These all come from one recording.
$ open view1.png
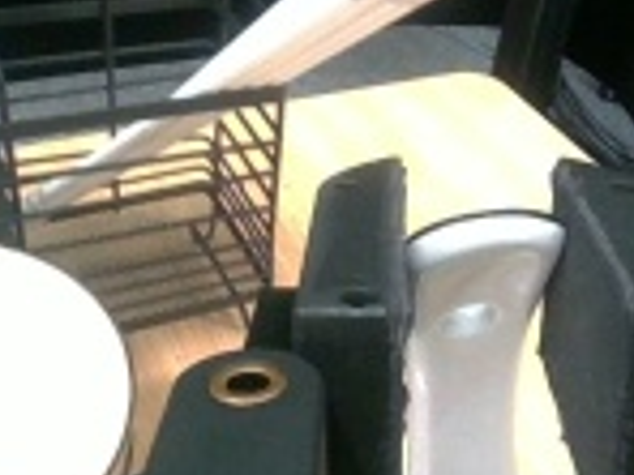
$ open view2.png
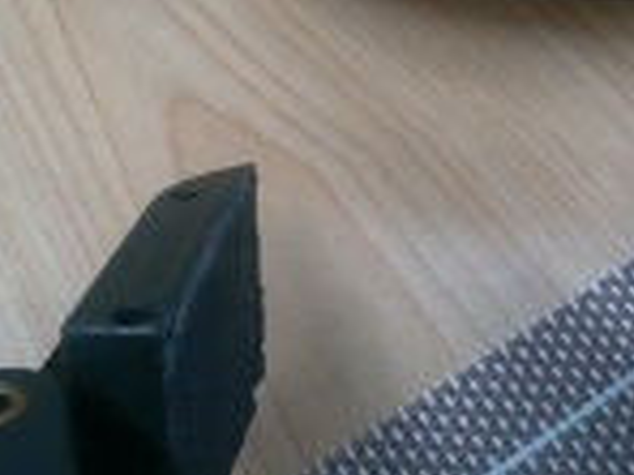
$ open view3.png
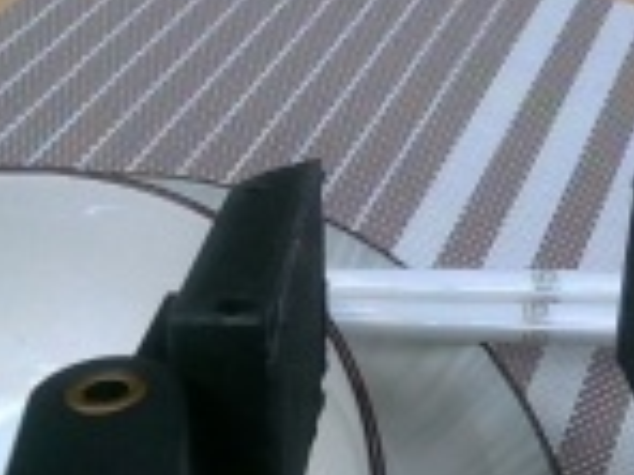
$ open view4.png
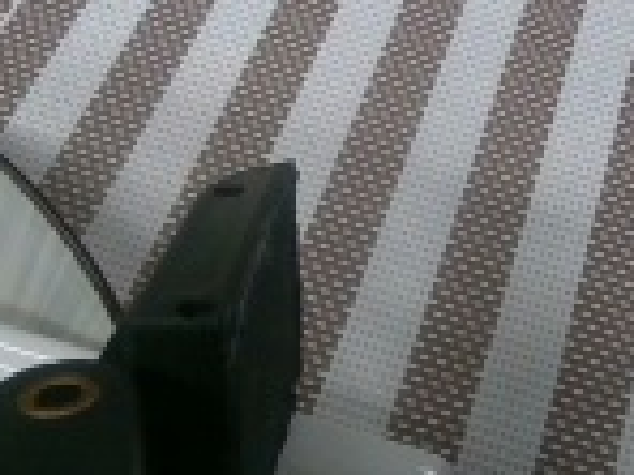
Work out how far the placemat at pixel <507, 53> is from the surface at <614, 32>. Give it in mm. Approximately 22 mm
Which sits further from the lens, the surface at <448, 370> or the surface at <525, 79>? The surface at <525, 79>
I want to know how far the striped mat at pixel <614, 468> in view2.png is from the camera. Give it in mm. Approximately 108 mm
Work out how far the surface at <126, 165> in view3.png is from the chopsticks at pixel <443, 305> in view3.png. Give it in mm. Approximately 112 mm
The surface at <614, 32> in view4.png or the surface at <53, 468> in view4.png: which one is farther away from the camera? The surface at <614, 32> in view4.png
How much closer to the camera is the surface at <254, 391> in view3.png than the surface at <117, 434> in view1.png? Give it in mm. 191 mm
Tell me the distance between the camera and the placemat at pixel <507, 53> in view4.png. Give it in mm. Approximately 173 mm
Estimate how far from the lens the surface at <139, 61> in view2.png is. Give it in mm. Approximately 141 mm
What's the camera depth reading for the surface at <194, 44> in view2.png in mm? Approximately 142 mm
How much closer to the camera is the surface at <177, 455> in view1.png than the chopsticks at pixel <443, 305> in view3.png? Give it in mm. 123 mm
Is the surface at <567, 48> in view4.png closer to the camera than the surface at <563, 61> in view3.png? Yes
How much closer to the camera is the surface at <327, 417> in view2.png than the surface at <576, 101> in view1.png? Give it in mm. 1558 mm
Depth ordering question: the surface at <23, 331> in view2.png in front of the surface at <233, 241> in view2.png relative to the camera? No
